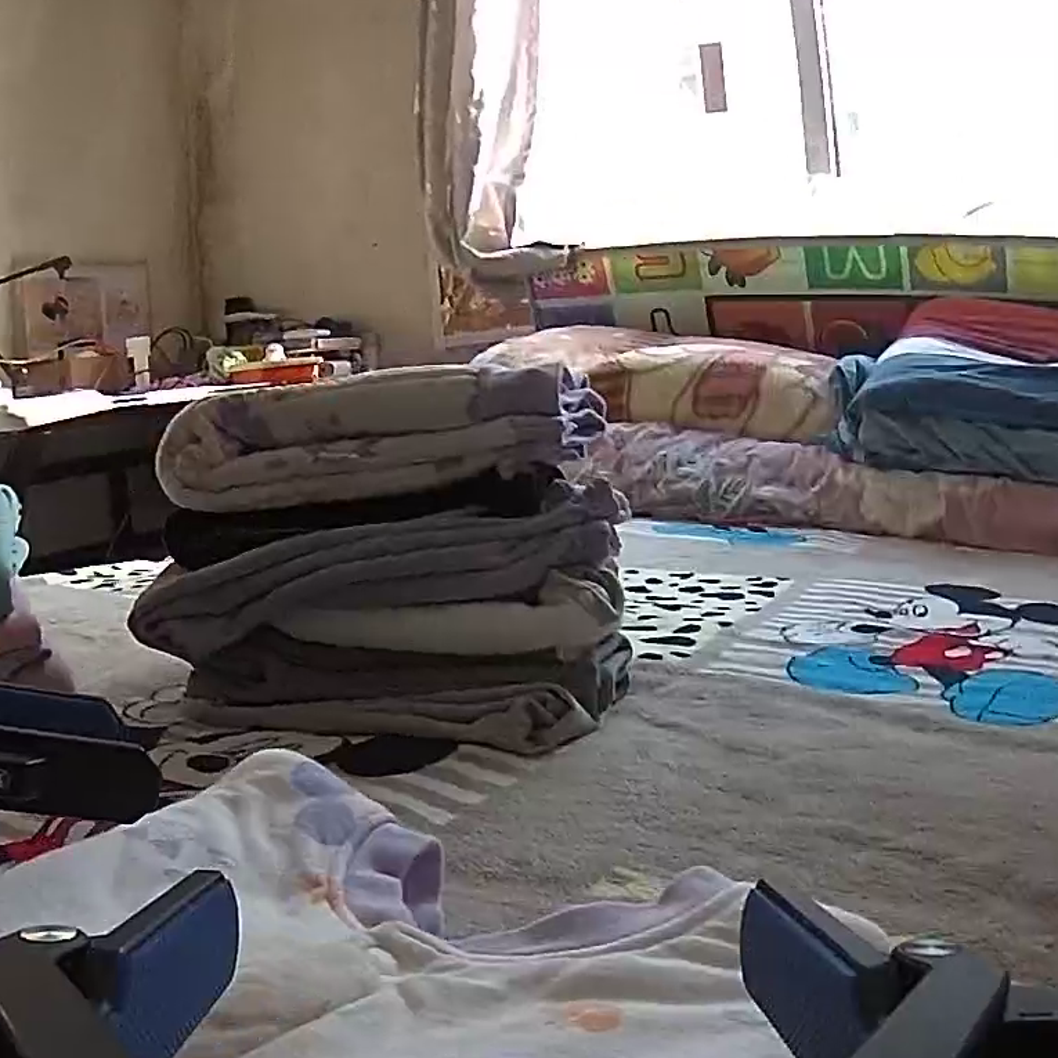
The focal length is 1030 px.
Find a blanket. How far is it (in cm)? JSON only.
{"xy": [414, 429], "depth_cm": 56.6}
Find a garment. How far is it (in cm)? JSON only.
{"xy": [598, 1035], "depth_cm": 18.9}
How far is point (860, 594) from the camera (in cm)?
82.8
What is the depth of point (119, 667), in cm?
70.9
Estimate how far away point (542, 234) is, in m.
1.78
